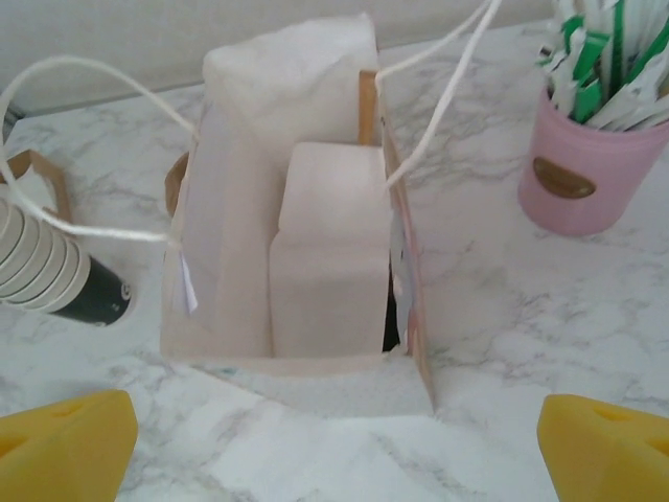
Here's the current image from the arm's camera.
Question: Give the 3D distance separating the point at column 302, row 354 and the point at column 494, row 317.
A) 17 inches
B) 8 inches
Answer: B)

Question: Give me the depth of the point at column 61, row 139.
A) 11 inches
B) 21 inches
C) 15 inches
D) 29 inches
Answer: D)

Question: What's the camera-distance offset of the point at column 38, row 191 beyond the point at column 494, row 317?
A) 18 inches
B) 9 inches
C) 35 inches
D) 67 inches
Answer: B)

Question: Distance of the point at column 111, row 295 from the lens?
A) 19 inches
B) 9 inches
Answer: A)

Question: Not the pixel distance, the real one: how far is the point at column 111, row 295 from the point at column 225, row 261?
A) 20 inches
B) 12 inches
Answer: B)

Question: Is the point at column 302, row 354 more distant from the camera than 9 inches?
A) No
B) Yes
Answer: B)

